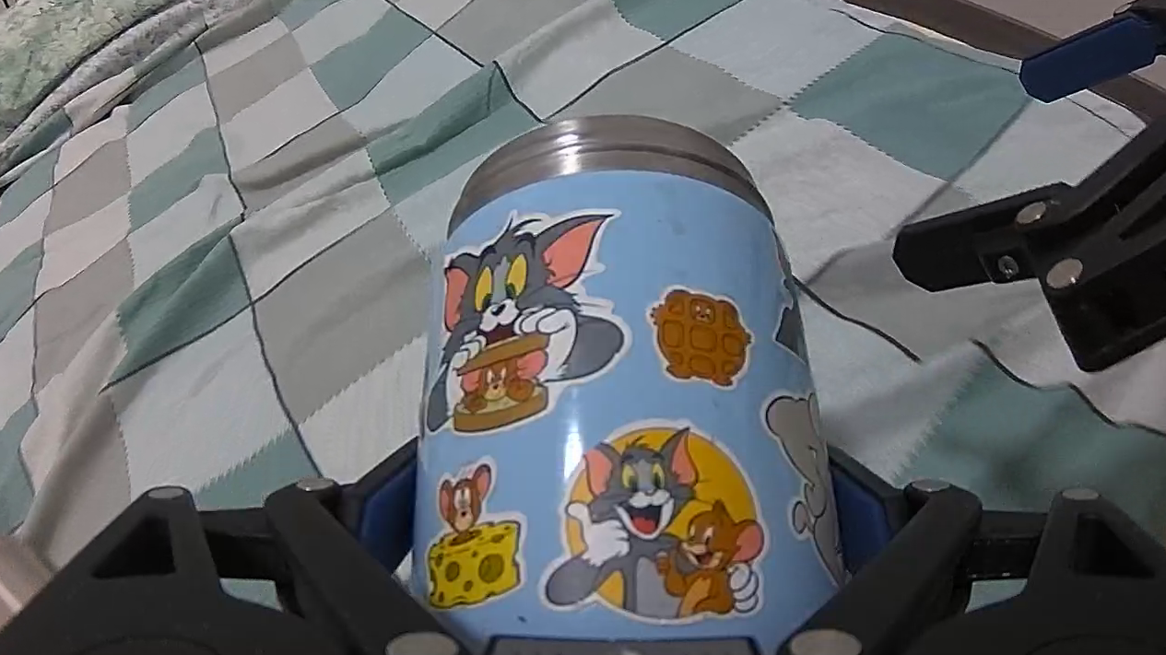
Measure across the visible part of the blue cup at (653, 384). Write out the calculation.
Actual size ≈ 6.9 cm
Opposite edges: (427, 369), (815, 396)
Apparent size = sqrt((815 - 427)^2 + (396 - 369)^2) = 389 px
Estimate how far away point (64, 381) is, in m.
0.309
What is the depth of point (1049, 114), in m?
0.320
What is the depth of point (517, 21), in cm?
49.4
